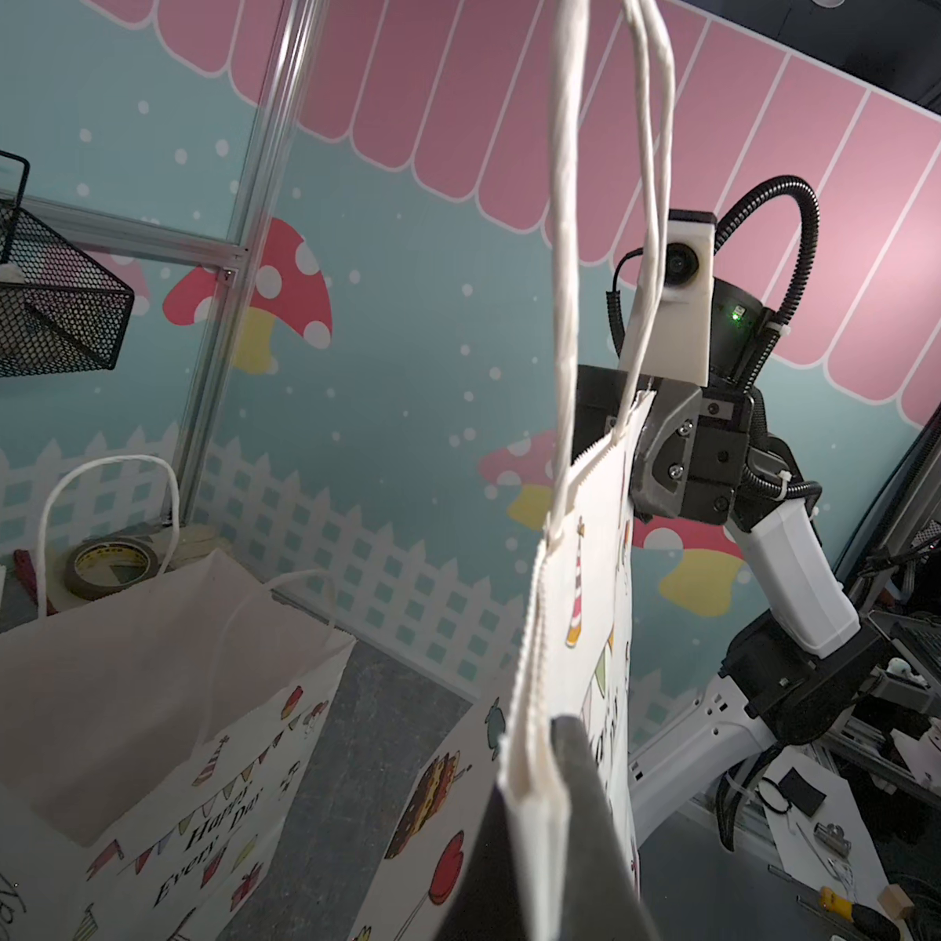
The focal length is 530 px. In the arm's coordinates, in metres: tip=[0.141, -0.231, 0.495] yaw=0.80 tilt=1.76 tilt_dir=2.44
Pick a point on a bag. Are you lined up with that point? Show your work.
Bag: at (0, 851)
Spot straight below the gripper: (539, 753)
Gap right in the picture: about -0.179 m
Gap up in the picture: about 0.115 m, after correcting for the viewing angle (in raw pixels, the point is below the landing spot)
Picture right, in the arm's axes = (cos(yaw), sin(yaw)) = (cos(0.80), sin(0.80)) = (0.697, 0.717)
Picture up, in the arm's axes = (-sin(yaw), cos(yaw)) = (-0.717, 0.697)
Move = gap right * picture right + gap up * picture up = -0.179 * (0.697, 0.717) + 0.115 * (-0.717, 0.697) = (-0.207, -0.048) m
Target = tip + move = (0.141, -0.231) + (-0.207, -0.048) = (-0.066, -0.279) m
Length of the move = sqrt((-0.207)^2 + (-0.048)^2) = 0.212 m
Lined up (within 0.02 m)? 0.212 >= 0.02, so no
